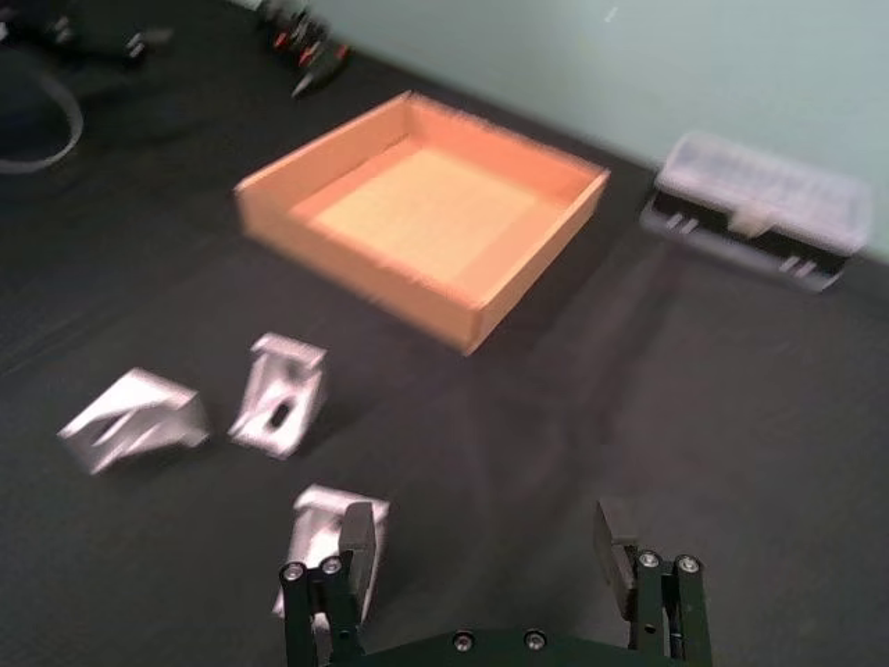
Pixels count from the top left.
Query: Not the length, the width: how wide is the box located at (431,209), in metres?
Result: ~0.21 metres
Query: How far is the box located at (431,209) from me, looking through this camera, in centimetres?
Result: ~45 centimetres
